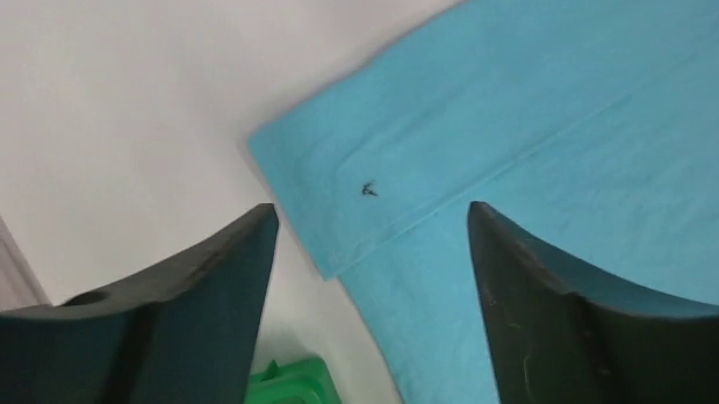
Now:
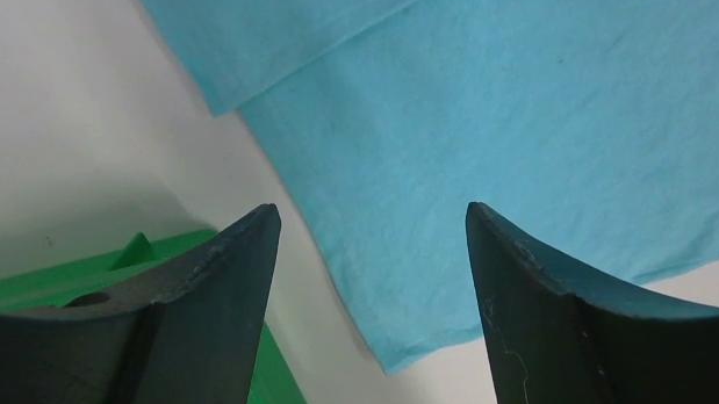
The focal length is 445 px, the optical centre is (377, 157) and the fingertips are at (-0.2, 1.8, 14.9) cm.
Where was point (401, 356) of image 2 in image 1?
out of view
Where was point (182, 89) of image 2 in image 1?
[306, 265]
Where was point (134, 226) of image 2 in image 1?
[270, 356]
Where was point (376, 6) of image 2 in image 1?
[419, 213]
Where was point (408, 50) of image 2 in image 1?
[439, 236]
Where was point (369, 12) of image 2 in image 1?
[415, 216]
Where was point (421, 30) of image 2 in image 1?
[445, 225]
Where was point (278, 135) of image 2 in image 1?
[362, 291]
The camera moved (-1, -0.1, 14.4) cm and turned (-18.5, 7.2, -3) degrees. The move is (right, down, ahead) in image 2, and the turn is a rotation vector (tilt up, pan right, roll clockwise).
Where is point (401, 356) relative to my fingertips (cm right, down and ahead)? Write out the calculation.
Same point in image 1: out of view, so can't triangulate
Estimated depth ≈ 27.0 cm
Right of the camera = (x − centre x) × depth / focal length = (401 − 377) × 27.0 / 445 = 1.5 cm
Down from the camera = (y − centre y) × depth / focal length = (356 − 157) × 27.0 / 445 = 12.1 cm
From the fingertips = (right, down, depth) − fingertips = (1.5, 12.1, 27.0) − (-0.2, 1.8, 14.9) = (1.7, 10.3, 12.1) cm
Between the fingers? no
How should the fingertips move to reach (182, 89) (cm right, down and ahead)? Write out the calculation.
Same point in image 1: (306, 265)
Lens distortion: small
With the camera's turn undone = (306, 265) rotated by (18.5, -7.2, 3) degrees = (247, 115)
Parallax in x = 247 − 182 = 65 px
Pixels from centre = 247 − 377 = -130 px
Depth = (focal length × move right − pixels from centre × move ahead) / parallax = (445 × (-1) − (-130) × 14.4) / 65 = (-445 − (-1872)) / 65 = 1427 / 65 = 22.0 cm
Right of the camera = (x − centre x) × depth / focal length = (182 − 377) × 22.0 / 445 = -9.6 cm
Down from the camera = (y − centre y) × depth / focal length = (89 − 157) × 22.0 / 445 = -3.4 cm
From the fingertips = (right, down, depth) − fingertips = (-9.6, -3.4, 22.0) − (-0.2, 1.8, 14.9) = (-9.4, -5.2, 7.1) cm
Between the fingers? no
